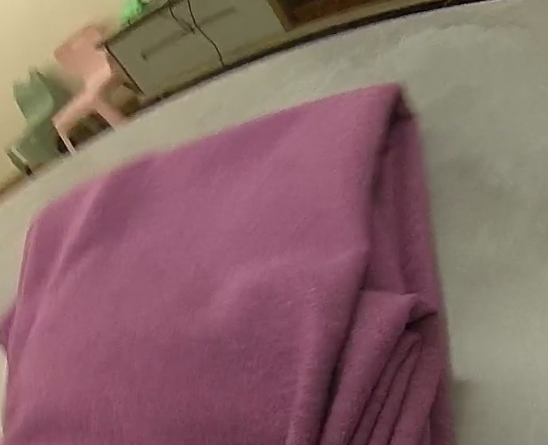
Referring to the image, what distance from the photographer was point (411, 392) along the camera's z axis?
11.6 centimetres

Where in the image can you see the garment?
(217, 326)

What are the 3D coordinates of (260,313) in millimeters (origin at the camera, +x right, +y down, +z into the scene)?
(-4, 26, 138)

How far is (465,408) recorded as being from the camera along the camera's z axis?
0.391 feet

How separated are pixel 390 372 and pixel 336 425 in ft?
0.07

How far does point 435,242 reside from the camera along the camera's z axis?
0.17 meters

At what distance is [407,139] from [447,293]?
8.0cm

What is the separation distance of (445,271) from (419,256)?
0.033ft

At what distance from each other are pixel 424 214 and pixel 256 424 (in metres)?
0.10

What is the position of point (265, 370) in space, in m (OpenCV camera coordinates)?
(-0.003, 0.038, 0.125)

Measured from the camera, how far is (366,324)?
12.4cm

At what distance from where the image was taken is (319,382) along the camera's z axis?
0.374 ft

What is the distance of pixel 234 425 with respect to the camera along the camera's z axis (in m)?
0.12

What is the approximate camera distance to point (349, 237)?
0.492 ft

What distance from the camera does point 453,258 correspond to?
0.16m
